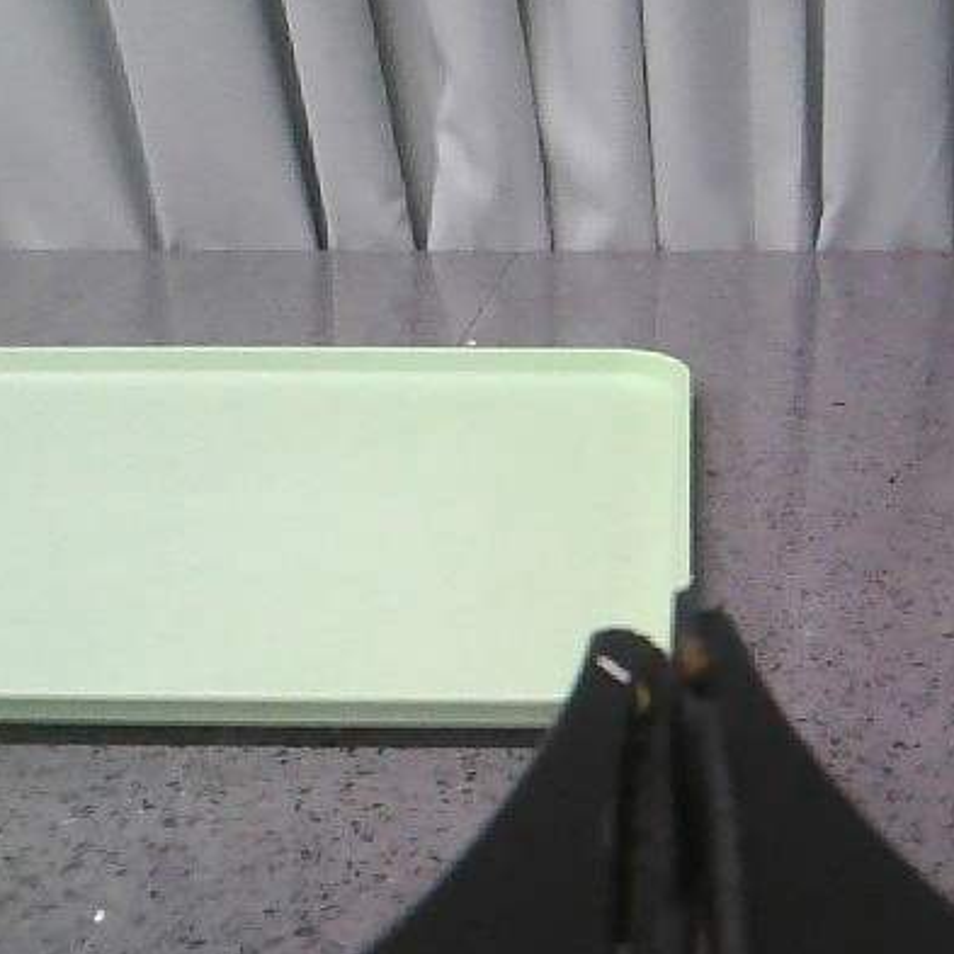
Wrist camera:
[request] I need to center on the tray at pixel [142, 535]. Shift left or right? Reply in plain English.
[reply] Left, as far as I can tell.
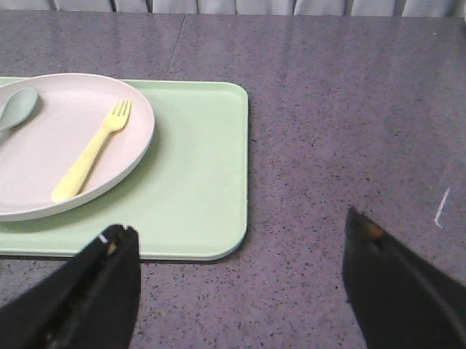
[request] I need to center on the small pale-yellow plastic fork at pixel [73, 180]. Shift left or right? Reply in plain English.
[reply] Left, as far as I can tell.
